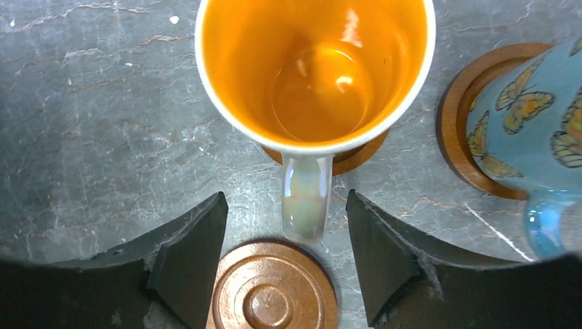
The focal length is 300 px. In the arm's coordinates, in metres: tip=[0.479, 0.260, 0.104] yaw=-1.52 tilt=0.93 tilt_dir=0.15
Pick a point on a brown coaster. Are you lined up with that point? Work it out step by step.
Brown coaster: at (502, 59)
Going straight down, the gripper lands at: (286, 198)
Error right in the picture ~ 0.142 m
Error up in the picture ~ 0.093 m
Picture right, in the arm's axes = (cos(yaw), sin(yaw)) = (cos(-1.52), sin(-1.52)) = (0.051, -0.999)
Picture up, in the arm's axes = (-sin(yaw), cos(yaw)) = (0.999, 0.051)
Move = error right * picture right + error up * picture up = 0.142 * (0.051, -0.999) + 0.093 * (0.999, 0.051) = (0.100, -0.137) m
New position = tip + move = (0.479, 0.260) + (0.100, -0.137) = (0.579, 0.123) m
Distance to move = sqrt(0.100**2 + (-0.137)**2) = 0.170 m
Lined up (within 0.02 m)? 0.170 >= 0.02, so no
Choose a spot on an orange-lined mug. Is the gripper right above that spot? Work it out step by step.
Orange-lined mug: at (313, 65)
Going straight down, the gripper lands at: (286, 198)
Error right in the picture ~ 0.011 m
Error up in the picture ~ 0.092 m
Picture right, in the arm's axes = (cos(yaw), sin(yaw)) = (cos(-1.52), sin(-1.52)) = (0.051, -0.999)
Picture up, in the arm's axes = (-sin(yaw), cos(yaw)) = (0.999, 0.051)
Move = error right * picture right + error up * picture up = 0.011 * (0.051, -0.999) + 0.092 * (0.999, 0.051) = (0.092, -0.006) m
New position = tip + move = (0.479, 0.260) + (0.092, -0.006) = (0.571, 0.254) m
Distance to move = sqrt(0.092**2 + (-0.006)**2) = 0.092 m
Lined up (within 0.02 m)? 0.092 >= 0.02, so no
